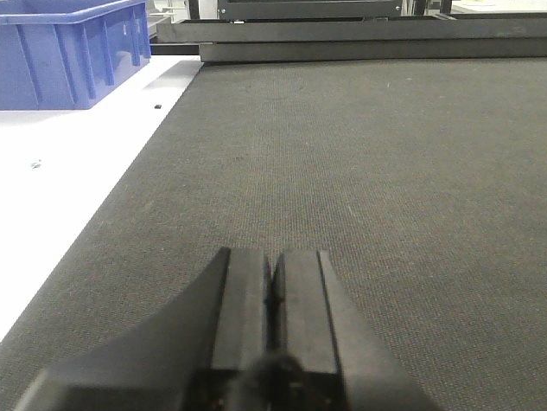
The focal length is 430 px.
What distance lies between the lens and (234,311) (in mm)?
85

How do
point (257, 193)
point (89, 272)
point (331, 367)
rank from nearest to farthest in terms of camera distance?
point (331, 367) < point (89, 272) < point (257, 193)

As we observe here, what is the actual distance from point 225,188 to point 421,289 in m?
0.22

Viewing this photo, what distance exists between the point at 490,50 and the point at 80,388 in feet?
3.78

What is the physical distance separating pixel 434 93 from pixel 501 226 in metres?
0.42

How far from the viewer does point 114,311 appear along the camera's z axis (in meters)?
0.28

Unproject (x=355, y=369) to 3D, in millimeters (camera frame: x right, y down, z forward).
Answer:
(14, 27, 73)

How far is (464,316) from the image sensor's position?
276 mm

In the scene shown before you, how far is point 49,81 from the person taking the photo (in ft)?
2.38

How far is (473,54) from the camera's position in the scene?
1003 millimetres

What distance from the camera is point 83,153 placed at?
0.57 metres

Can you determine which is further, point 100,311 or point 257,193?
point 257,193

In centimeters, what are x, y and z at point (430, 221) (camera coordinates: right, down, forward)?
(13.4, 1.4, 37.1)

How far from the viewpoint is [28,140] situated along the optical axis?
639 mm

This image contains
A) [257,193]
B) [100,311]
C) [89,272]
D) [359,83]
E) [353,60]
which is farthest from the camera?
[353,60]

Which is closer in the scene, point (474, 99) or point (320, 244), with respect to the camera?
point (320, 244)

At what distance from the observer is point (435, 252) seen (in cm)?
33.2

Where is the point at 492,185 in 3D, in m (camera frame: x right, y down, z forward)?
(0.215, -0.020, 0.428)

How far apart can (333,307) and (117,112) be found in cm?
73.0

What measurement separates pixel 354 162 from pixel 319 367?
42.8cm

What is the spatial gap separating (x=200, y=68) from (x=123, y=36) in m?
0.18

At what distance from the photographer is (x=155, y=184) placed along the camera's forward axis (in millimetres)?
449

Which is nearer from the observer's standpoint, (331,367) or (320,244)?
(331,367)
